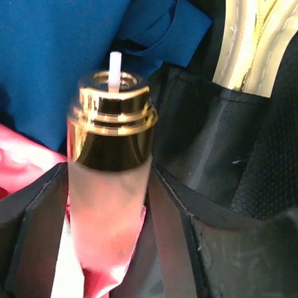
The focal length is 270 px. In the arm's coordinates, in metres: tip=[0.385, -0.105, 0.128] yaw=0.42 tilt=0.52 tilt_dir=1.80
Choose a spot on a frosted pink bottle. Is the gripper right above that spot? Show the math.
Frosted pink bottle: at (107, 181)
Where the gripper would land: (107, 168)
Offset right in the picture ≈ -0.002 m
Offset up in the picture ≈ 0.008 m (measured in the arm's xy plane; from this camera angle, the point appears below the landing spot)
Picture right, in the arm's axes = (cos(yaw), sin(yaw)) = (cos(0.42), sin(0.42)) = (0.913, 0.408)
Picture up, in the arm's axes = (-sin(yaw), cos(yaw)) = (-0.408, 0.913)
Move = offset right × picture right + offset up × picture up = -0.002 × (0.913, 0.408) + 0.008 × (-0.408, 0.913) = (-0.005, 0.006) m
Goal = tip + move = (0.385, -0.105) + (-0.005, 0.006) = (0.380, -0.099) m
Distance to move = √((-0.005)² + 0.006²) = 0.008 m
Lined up (within 0.02 m)? 0.008 < 0.02, so yes
